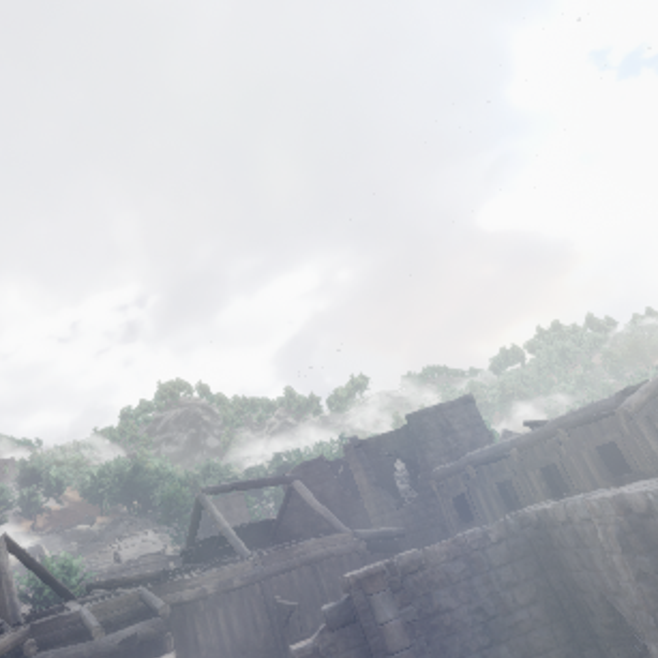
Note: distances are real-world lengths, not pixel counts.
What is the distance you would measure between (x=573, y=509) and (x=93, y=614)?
1744cm

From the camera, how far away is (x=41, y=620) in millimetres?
25309

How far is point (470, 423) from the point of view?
4109 centimetres

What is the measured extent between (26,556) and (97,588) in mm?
5643

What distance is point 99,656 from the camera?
2367 centimetres

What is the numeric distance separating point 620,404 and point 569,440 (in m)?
2.21

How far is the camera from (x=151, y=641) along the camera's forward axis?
87.2 ft

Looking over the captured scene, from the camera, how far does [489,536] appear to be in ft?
65.3

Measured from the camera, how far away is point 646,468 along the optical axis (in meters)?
22.6

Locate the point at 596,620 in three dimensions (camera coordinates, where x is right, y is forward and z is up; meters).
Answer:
(5.58, 18.61, -6.20)

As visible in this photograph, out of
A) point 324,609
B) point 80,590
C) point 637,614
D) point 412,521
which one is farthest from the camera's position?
point 80,590

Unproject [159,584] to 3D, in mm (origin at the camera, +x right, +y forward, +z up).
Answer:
(-7373, 29822, -10147)

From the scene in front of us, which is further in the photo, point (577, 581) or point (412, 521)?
point (412, 521)

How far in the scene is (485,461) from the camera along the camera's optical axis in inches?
1074

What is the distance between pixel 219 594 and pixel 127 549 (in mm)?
60067

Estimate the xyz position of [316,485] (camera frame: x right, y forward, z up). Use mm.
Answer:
(-1703, 50624, -10117)

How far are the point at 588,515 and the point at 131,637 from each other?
1546 cm

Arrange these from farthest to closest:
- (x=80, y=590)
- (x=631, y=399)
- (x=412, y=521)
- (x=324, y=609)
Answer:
(x=80, y=590) → (x=412, y=521) → (x=631, y=399) → (x=324, y=609)

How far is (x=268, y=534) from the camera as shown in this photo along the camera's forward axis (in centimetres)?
3855

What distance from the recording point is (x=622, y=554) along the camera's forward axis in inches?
600

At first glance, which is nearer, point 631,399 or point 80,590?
point 631,399

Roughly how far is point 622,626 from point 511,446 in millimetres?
8469

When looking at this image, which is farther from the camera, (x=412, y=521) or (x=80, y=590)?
(x=80, y=590)
